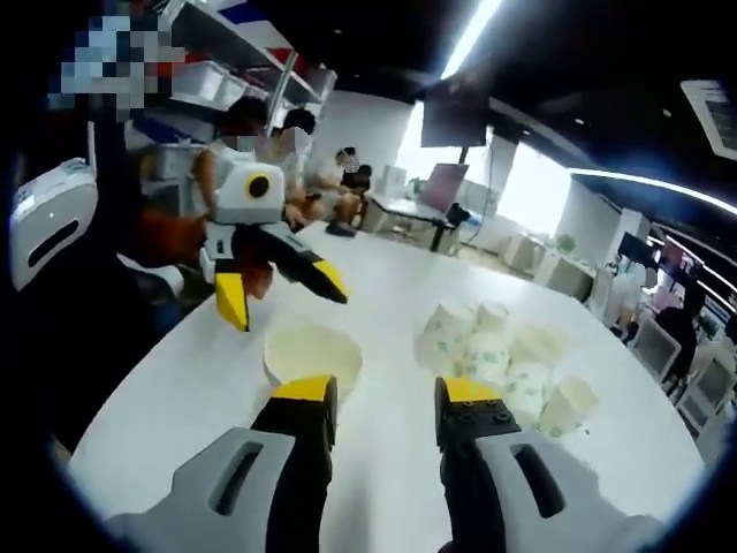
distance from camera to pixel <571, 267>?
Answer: 3.01 m
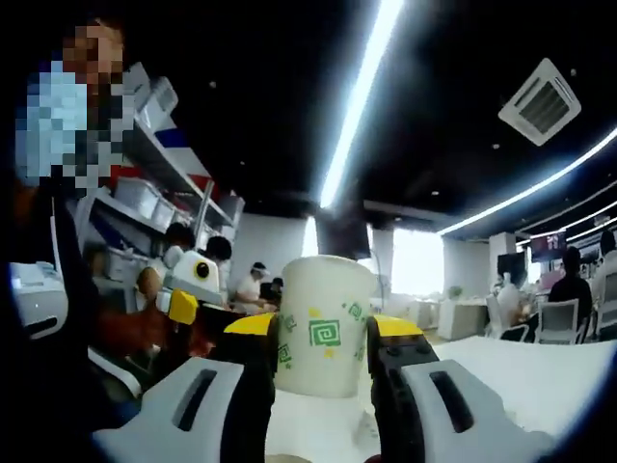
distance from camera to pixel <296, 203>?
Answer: 4.38 m
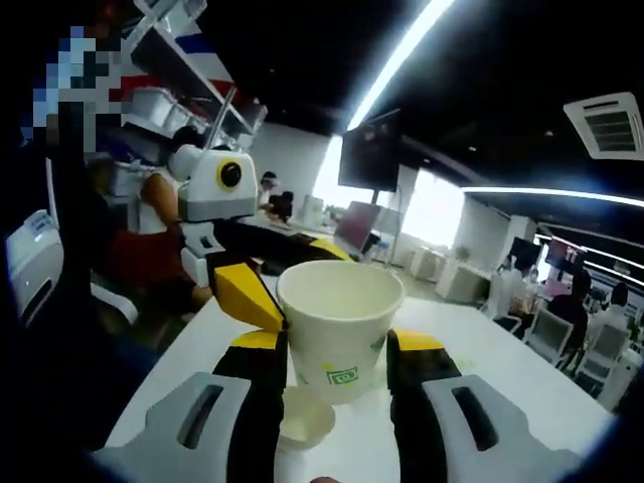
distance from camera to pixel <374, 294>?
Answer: 0.13 m
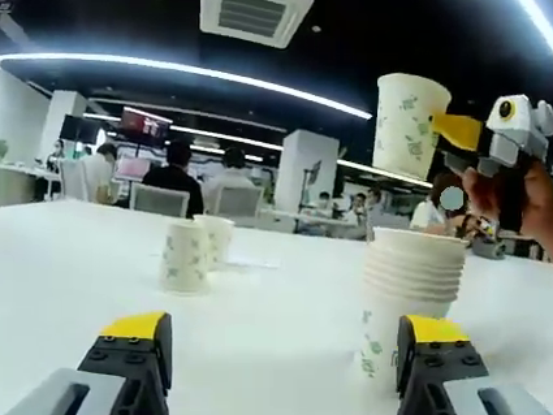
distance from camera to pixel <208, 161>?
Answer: 6.12 m
